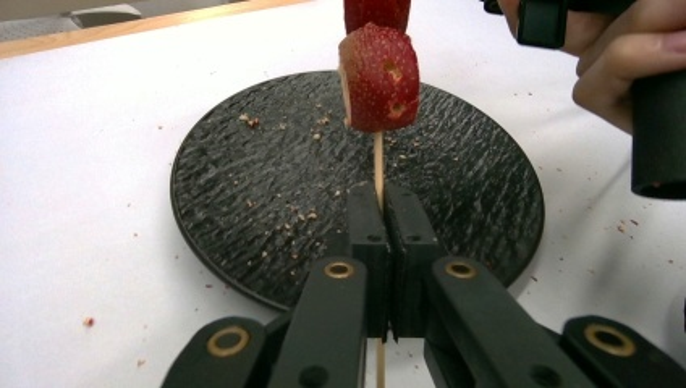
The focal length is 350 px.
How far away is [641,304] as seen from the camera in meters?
0.176

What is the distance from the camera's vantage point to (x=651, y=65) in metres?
0.110

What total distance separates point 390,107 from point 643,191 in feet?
0.310

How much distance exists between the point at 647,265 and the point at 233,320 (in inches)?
9.04

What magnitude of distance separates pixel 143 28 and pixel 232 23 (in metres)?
0.103

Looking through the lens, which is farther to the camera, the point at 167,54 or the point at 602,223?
the point at 167,54

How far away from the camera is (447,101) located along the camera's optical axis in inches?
10.31

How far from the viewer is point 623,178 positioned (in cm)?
24.4

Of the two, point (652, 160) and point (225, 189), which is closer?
point (652, 160)

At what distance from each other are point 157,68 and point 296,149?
0.177 meters

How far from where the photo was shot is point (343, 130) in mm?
247

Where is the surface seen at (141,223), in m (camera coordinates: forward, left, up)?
(0.191, 0.110, -0.016)

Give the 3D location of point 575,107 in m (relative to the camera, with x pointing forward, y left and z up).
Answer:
(0.310, -0.206, 0.077)

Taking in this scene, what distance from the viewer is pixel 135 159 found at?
0.226 m

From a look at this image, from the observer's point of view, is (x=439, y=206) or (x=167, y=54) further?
(x=167, y=54)

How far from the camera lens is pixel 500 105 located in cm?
30.5

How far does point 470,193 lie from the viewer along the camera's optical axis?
0.675 feet
